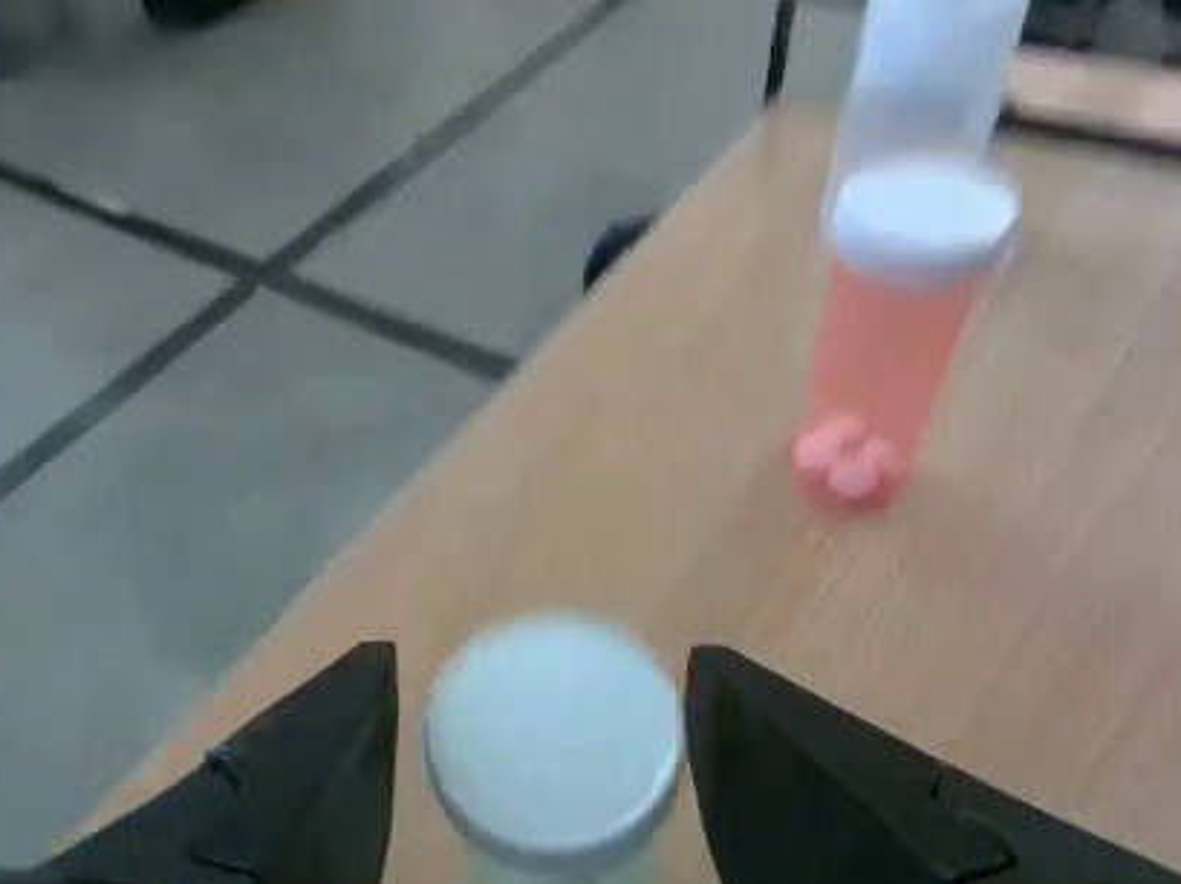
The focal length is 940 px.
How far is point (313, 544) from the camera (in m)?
1.491
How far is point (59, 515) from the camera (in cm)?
159.5
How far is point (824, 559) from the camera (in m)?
0.173
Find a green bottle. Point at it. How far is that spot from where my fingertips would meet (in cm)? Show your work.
Where the fingertips would meet: at (561, 692), depth ≈ 11.0 cm
Green bottle: at (552, 801), depth ≈ 9.0 cm
Forward = object depth - fingertip depth = 9.0 - 11.0 = -2.0 cm
Right of the fingertips ≈ -0.3 cm
Down from the fingertips ≈ 0.7 cm
Total distance = √(forward² + right² + down²) = √((-2.0)² + (-0.3)² + 0.7²) = 2.1 cm
